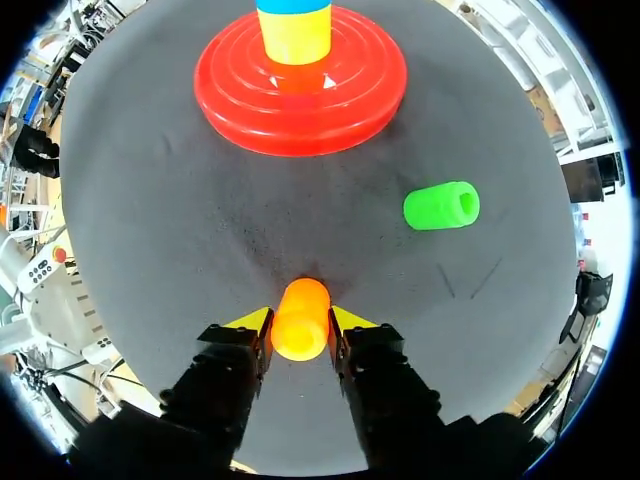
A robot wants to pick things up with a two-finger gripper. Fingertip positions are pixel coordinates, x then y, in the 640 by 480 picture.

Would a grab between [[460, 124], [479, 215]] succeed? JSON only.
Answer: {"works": false, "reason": "misses"}

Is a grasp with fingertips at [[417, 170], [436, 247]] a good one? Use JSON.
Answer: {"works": true}

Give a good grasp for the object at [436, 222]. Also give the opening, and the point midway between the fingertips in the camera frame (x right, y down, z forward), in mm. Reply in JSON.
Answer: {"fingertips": [[426, 170], [438, 245]], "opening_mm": 47, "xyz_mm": [76, -16, 112]}

